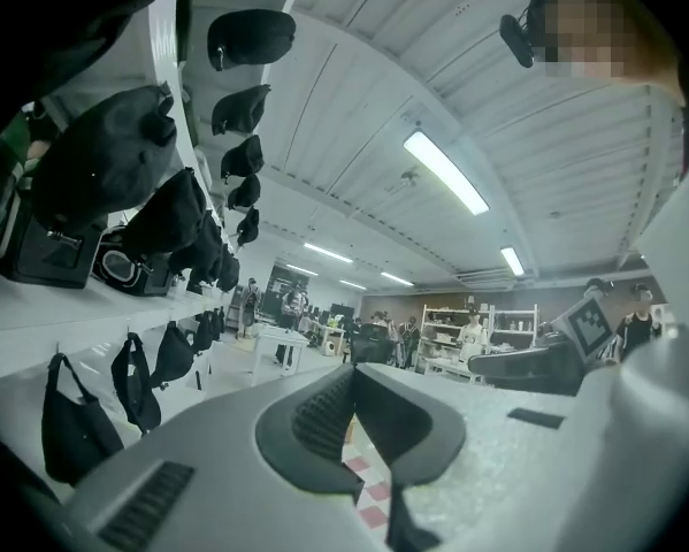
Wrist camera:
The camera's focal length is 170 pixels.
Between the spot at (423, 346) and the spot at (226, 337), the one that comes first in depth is the spot at (226, 337).
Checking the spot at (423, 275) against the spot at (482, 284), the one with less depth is the spot at (482, 284).
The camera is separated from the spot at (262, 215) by 3.6 m.
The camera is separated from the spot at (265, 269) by 4.3 m.
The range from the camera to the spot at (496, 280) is 3.3 m.
